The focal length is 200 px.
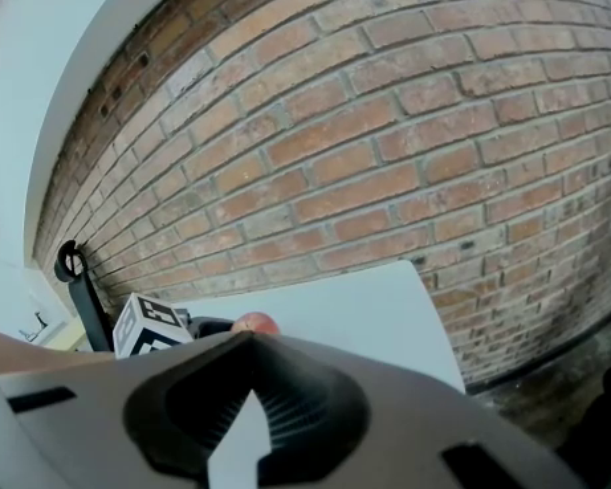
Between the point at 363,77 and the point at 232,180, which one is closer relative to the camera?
the point at 363,77

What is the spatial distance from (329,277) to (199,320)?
0.27 meters

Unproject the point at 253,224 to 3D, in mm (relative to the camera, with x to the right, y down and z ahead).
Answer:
(-107, -41, 405)

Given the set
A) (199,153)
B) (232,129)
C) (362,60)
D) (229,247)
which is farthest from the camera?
(229,247)

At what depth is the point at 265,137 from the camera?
1.052 ft

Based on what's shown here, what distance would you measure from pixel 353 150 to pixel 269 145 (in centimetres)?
14.4

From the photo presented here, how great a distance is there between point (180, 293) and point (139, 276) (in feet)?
0.62

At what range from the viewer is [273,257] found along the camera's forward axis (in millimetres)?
436

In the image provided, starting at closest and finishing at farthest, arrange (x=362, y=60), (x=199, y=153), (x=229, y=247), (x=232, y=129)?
(x=362, y=60), (x=232, y=129), (x=199, y=153), (x=229, y=247)

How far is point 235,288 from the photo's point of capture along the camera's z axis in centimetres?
49.7

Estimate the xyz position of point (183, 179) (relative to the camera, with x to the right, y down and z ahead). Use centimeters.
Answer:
(-26.4, -14.4, 37.4)

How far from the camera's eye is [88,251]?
0.56m

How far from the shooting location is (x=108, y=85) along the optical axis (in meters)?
0.26

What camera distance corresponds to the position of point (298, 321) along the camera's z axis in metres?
0.36

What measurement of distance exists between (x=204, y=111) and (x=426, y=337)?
511 mm

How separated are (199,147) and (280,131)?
17.0cm

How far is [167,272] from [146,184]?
272 millimetres

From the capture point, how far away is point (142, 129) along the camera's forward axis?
32.1cm

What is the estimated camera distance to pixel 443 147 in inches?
11.61

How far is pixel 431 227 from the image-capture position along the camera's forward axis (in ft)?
1.18

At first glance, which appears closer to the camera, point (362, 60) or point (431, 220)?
point (362, 60)

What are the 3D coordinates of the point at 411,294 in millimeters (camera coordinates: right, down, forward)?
(172, 80, 312)

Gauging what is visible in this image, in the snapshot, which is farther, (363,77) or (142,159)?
(142,159)
